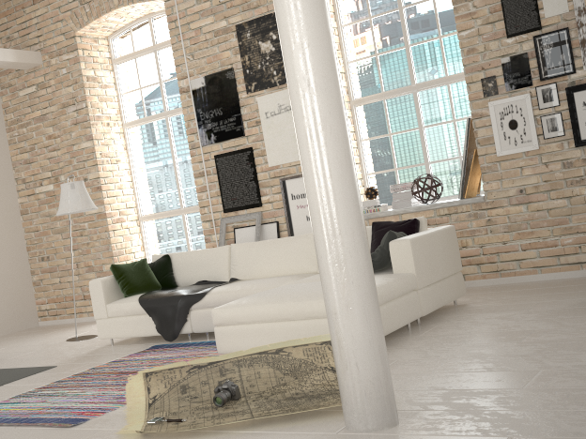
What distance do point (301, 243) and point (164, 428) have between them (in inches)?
144

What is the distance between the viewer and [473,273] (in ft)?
27.8

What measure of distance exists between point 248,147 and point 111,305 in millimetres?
2569

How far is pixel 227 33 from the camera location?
948 cm

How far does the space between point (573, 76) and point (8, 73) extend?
709 cm

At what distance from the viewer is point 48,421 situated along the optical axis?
193 inches

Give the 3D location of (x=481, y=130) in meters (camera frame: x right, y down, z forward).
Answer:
(1.73, -0.83, 8.32)

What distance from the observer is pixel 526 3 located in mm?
8031

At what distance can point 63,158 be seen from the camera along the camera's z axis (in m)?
10.8

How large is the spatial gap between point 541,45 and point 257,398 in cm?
474

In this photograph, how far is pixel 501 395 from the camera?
4203 mm

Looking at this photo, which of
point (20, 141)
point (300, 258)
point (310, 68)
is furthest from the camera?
point (20, 141)

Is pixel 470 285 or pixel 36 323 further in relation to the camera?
pixel 36 323

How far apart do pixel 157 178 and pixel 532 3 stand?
5.05 metres

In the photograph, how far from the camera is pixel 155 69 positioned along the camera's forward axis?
10.8 meters

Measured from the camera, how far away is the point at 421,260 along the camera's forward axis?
6.62 meters

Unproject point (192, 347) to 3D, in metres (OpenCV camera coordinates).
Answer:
(-0.86, 1.10, 7.13)

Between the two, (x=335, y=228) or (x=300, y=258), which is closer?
(x=335, y=228)

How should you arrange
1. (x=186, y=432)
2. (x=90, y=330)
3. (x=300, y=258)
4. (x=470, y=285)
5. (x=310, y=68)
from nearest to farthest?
(x=310, y=68) → (x=186, y=432) → (x=300, y=258) → (x=470, y=285) → (x=90, y=330)

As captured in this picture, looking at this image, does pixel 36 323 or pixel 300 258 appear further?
pixel 36 323

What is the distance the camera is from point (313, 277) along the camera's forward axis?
23.3 ft

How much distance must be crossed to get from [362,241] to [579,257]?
4.73 metres

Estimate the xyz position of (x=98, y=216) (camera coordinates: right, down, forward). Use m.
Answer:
(-2.50, -0.05, 10.60)
